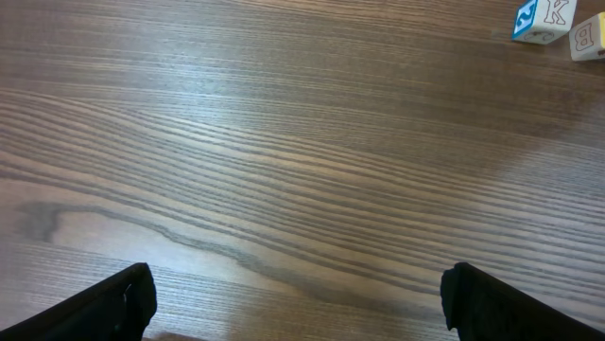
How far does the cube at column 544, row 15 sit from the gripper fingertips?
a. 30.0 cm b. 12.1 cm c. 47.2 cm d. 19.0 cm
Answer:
a
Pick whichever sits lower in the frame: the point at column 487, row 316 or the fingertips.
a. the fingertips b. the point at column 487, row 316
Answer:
b
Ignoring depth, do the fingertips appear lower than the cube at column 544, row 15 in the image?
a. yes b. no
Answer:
a
